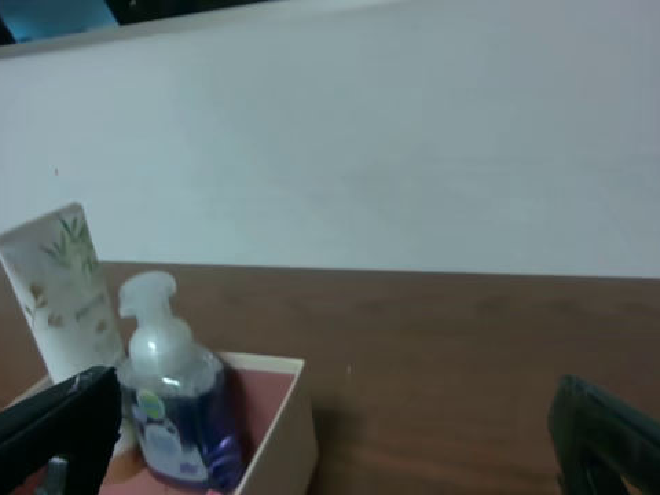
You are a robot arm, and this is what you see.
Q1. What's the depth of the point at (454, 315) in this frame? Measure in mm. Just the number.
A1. 520

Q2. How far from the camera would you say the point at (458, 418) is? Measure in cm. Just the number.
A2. 37.4

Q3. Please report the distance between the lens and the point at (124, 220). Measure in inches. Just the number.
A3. 29.3

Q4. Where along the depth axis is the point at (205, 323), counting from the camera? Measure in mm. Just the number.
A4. 554

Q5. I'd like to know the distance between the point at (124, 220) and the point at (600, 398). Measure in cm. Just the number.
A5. 77.5

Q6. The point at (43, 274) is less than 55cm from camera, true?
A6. Yes

